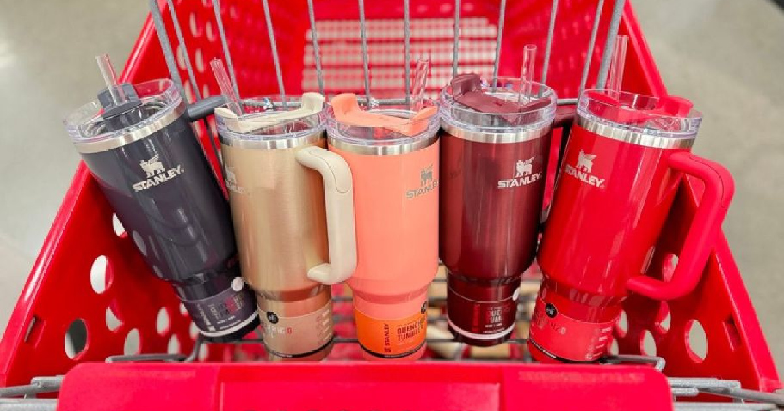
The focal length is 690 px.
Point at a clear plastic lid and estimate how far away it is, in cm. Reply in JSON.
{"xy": [509, 113], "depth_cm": 58.7}
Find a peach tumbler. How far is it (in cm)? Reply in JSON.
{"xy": [391, 219], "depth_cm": 60.4}
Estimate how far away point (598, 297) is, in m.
0.66
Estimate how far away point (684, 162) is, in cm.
55.9
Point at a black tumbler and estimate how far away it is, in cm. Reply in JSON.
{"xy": [168, 199], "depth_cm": 60.8}
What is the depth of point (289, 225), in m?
0.62
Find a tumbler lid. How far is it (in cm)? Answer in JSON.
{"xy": [639, 118], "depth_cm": 58.5}
